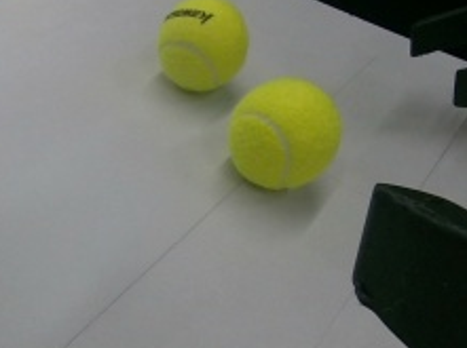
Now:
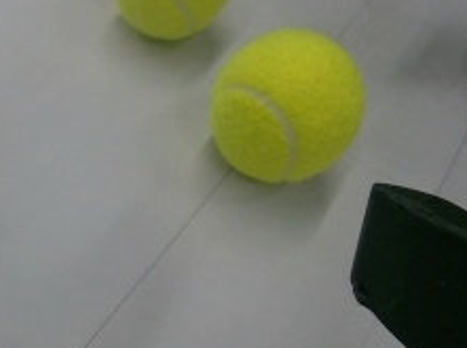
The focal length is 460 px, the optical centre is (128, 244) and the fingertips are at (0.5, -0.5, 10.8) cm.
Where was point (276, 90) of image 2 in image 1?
[275, 114]
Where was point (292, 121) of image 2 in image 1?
[287, 136]
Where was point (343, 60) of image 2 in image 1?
[323, 97]
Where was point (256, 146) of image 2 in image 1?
[261, 154]
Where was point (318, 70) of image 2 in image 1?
[305, 102]
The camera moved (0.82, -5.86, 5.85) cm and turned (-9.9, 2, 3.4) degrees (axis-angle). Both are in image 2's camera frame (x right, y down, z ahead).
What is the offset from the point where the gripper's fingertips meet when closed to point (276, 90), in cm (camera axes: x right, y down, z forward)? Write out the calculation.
Match in image 1: (275, 114)
Lens distortion: small
With the camera's turn undone = (275, 114) rotated by (9.9, -2, -3.4) degrees = (256, 16)
Disparity in y = 16 - 90 = -74 px
Pixels from centre = 16 - 244 = -228 px
Depth = (focal length * move down - pixels from centre * move ahead) / disparity = (460 * (-5.86) - (-228) * 5.85) / (-74) = (-2695.6 - (-1333.8)) / (-74) = -1361.8 / (-74) = 18.4 cm
Right of the camera = (x - centre x) * depth / focal length = (276 - 128) * 18.4 / 460 = 5.9 cm
Down from the camera = (y - centre y) * depth / focal length = (90 - 244) * 18.4 / 460 = -6.2 cm
Offset = (right, down, depth) - fingertips = (5.9, -6.2, 18.4) - (0.5, -0.5, 10.8) = (5.4, -5.7, 7.6) cm
Is that point where the fingertips would close? no
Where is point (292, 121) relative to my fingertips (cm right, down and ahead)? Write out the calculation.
Match in image 1: (287, 136)
Lens distortion: small
With the camera's turn undone = (287, 136) rotated by (9.9, -2, -3.4) degrees = (269, 40)
Disparity in y = 40 - 121 = -81 px
Pixels from centre = 40 - 244 = -204 px
Depth = (focal length * move down - pixels from centre * move ahead) / disparity = (460 * (-5.86) - (-204) * 5.85) / (-81) = (-2695.6 - (-1193.4)) / (-81) = -1502.2 / (-81) = 18.5 cm
Right of the camera = (x - centre x) * depth / focal length = (292 - 128) * 18.5 / 460 = 6.6 cm
Down from the camera = (y - centre y) * depth / focal length = (121 - 244) * 18.5 / 460 = -4.9 cm
Offset = (right, down, depth) - fingertips = (6.6, -4.9, 18.5) - (0.5, -0.5, 10.8) = (6.1, -4.4, 7.7) cm
Is that point where the fingertips would close? no
